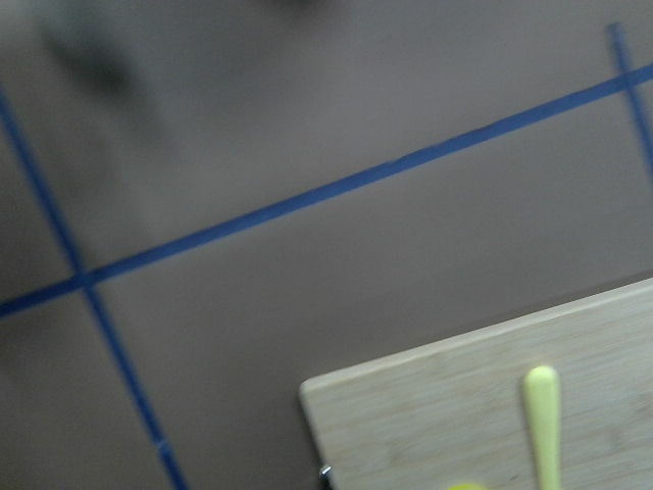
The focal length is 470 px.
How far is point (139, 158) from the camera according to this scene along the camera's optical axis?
32.5cm

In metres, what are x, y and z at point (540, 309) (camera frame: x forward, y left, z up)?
(0.337, -0.151, -0.044)

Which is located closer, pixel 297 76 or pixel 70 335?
pixel 297 76

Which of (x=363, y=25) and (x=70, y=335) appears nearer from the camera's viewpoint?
(x=363, y=25)

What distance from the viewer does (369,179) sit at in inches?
12.86

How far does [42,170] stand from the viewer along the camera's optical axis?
1.069 feet

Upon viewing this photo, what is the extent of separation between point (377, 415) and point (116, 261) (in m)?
0.212

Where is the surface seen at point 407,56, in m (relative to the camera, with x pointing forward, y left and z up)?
(0.316, -0.054, 0.127)

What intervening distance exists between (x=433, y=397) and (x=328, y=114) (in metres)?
0.207

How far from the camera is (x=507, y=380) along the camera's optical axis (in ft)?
1.072

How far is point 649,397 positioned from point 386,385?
183mm

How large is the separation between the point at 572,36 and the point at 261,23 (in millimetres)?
207

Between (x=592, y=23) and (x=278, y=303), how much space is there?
0.284 meters

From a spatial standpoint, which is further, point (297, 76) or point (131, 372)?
point (131, 372)

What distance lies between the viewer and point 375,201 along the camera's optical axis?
1.078 feet

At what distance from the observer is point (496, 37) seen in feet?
1.032

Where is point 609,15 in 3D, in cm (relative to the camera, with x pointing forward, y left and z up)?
(31.3, -18.8, 15.4)

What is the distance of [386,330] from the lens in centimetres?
34.0

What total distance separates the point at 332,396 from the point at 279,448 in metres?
0.063

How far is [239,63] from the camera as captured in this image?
0.317 m

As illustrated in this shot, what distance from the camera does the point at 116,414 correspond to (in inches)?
13.69
